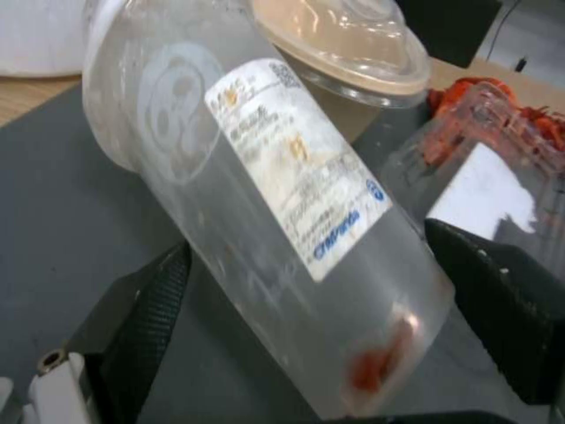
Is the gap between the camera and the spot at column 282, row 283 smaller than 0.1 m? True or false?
True.
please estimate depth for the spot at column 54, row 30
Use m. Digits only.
0.19
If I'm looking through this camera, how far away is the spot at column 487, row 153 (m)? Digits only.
0.23
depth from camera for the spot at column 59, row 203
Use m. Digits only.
0.15
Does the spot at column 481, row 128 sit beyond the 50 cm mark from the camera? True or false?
False.
